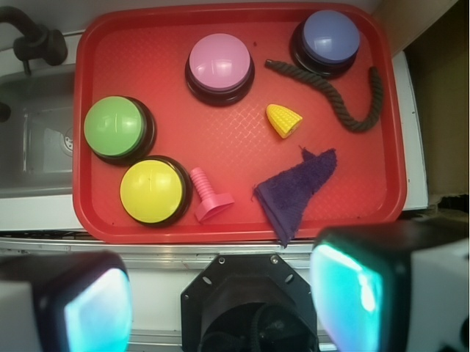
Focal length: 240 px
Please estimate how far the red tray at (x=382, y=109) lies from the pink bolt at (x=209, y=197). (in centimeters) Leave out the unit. 24.7
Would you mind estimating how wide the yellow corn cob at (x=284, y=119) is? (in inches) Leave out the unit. 1.1
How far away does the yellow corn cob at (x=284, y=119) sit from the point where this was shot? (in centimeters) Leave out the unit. 27.2
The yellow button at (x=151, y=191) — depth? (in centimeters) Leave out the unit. 26.8
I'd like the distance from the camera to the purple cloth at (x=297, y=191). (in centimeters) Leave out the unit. 28.1
